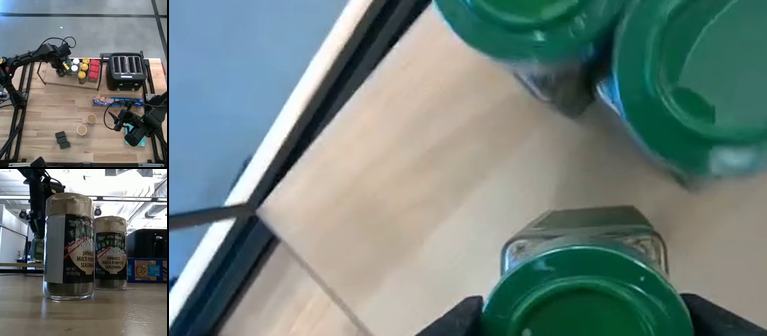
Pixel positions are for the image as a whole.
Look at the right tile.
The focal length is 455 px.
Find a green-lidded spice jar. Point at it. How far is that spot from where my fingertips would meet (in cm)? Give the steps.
Where the fingertips would meet: pixel (578, 315), depth ≈ 11.0 cm
Green-lidded spice jar: pixel (584, 266), depth ≈ 8.4 cm
Forward = object depth − fingertip depth = 8.4 − 11.0 = -2.6 cm
Right of the fingertips ≈ -0.1 cm
Down from the fingertips ≈ -1.3 cm
Straight-line distance = √(forward² + right² + down²) = √((-2.6)² + (-0.1)² + (-1.3)²) = 2.9 cm
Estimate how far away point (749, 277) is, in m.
0.239
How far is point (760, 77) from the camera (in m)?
0.081
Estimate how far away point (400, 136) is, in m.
0.209
